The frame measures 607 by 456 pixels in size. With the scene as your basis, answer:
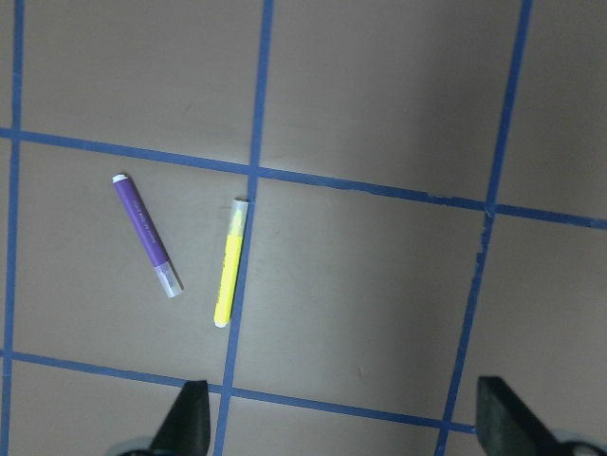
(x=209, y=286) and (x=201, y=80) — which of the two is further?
(x=209, y=286)

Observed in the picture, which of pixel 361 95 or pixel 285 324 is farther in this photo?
pixel 285 324

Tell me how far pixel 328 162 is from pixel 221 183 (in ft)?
0.360

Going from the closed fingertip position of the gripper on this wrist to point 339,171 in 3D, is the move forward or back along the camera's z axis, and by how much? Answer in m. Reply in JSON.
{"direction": "forward", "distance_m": 0.279}

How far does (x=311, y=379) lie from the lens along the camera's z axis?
0.475m

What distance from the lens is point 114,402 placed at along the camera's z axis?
0.484 m

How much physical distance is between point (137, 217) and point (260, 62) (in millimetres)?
195

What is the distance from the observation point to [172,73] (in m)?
0.428

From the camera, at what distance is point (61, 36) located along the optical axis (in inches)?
16.71

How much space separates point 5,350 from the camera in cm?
47.7

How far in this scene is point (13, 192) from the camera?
0.450 meters

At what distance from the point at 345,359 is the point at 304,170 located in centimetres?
20.5

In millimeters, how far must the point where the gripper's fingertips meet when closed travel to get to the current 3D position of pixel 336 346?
316

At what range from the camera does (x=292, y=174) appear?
44.1 centimetres

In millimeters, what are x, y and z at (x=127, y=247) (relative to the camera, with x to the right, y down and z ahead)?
(-185, 18, 456)

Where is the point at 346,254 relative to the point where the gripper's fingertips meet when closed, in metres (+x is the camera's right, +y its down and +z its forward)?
(0.029, -0.032, 0.292)

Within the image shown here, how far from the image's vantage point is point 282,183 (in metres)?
0.443

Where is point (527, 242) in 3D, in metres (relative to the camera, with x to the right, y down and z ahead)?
(0.226, 0.013, 0.447)

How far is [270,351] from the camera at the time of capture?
47.1cm

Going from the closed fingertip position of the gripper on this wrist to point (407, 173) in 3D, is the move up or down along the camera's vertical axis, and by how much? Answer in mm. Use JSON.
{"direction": "up", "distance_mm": 114}

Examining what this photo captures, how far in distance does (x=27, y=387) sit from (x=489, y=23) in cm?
61.0

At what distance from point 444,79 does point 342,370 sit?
1.033 feet

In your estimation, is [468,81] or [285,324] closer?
[468,81]

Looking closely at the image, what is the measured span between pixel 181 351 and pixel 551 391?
400 millimetres

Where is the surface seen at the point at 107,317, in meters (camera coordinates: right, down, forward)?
(-0.212, 0.094, 0.469)
